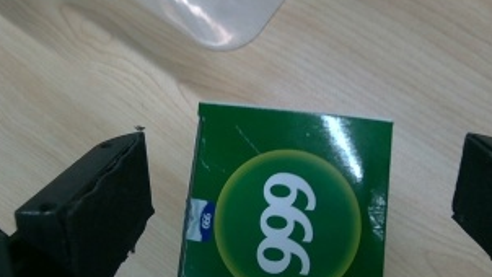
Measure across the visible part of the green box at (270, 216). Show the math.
Actual size: about 7.2 cm
Edges: (187, 211), (384, 225)
Size in pixels = sqrt((384 - 187)^2 + (225 - 211)^2) = 197 px
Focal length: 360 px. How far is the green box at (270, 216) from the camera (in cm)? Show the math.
Distance from the camera = focal length * actual size / size in pixels = 360 * 7.2 / 197 = 13.2 cm
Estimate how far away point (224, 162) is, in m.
0.134
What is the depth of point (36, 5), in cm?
23.3
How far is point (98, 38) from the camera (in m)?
0.227
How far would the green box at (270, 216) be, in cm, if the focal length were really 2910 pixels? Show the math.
Distance from the camera = focal length * actual size / size in pixels = 2910 * 7.2 / 197 = 106.4 cm
